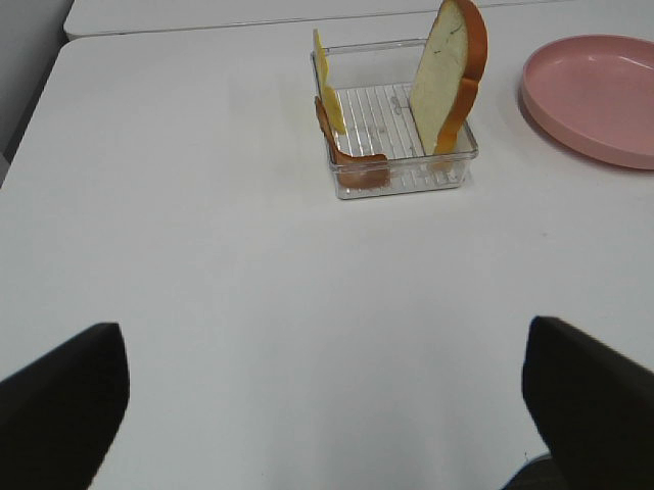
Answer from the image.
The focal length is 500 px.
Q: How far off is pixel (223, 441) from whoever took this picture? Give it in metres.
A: 0.341 m.
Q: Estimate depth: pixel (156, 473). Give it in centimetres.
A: 33.0 cm.
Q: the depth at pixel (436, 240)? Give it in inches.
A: 17.6 in.
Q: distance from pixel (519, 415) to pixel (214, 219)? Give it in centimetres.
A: 29.7 cm.
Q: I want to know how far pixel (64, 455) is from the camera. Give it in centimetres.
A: 9.4 cm.
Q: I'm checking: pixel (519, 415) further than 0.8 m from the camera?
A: No.
